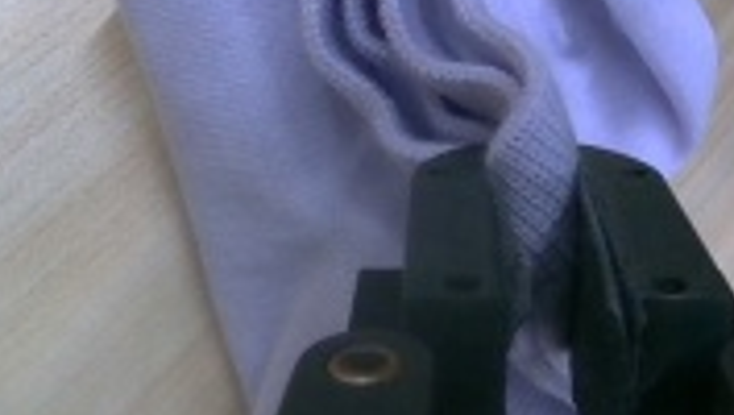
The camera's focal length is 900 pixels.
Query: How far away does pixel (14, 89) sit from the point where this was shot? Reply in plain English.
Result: The distance between the lens and pixel (14, 89) is 14.4 centimeters.
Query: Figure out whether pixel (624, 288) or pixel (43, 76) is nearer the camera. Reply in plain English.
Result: Between pixel (43, 76) and pixel (624, 288), the lens is nearest to pixel (624, 288).
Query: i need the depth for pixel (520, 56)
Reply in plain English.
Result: Pixel (520, 56) is at a depth of 9.8 centimeters.
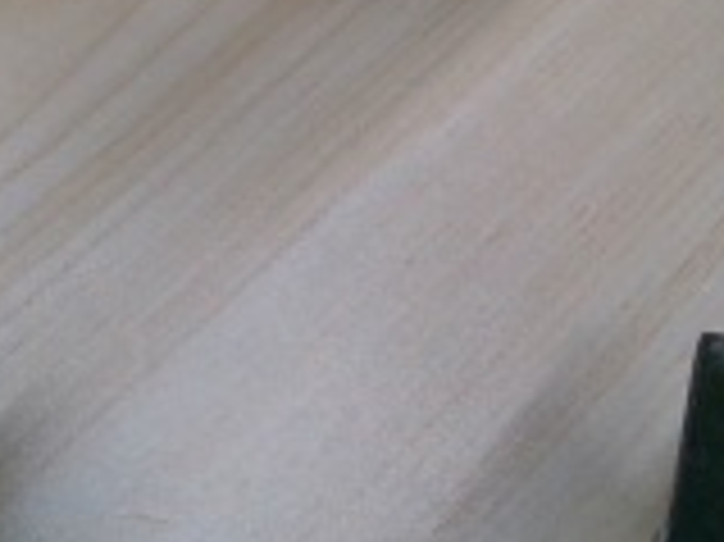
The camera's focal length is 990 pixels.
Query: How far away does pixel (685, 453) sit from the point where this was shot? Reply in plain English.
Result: The distance between the lens and pixel (685, 453) is 9.5 centimeters.
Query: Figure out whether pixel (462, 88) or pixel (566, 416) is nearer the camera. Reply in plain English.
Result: Between pixel (566, 416) and pixel (462, 88), the lens is nearest to pixel (566, 416).
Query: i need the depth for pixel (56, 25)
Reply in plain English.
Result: Pixel (56, 25) is at a depth of 13.8 centimeters.
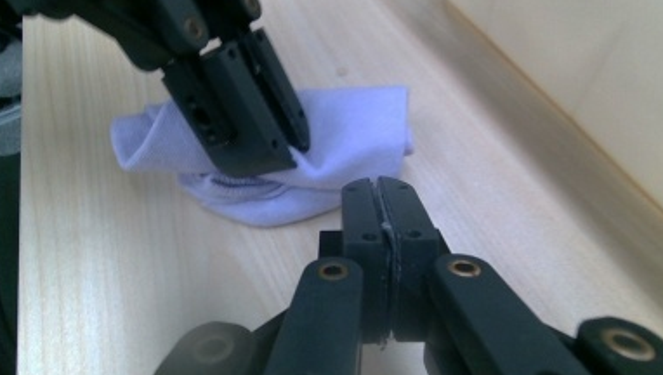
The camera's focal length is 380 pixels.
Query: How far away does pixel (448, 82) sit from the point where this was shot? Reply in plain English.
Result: The distance between the lens and pixel (448, 82) is 16.9 centimeters.
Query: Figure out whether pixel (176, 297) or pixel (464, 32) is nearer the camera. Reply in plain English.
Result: Between pixel (464, 32) and pixel (176, 297), the lens is nearest to pixel (176, 297).
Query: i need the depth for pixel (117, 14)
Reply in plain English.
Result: Pixel (117, 14) is at a depth of 7.8 centimeters.
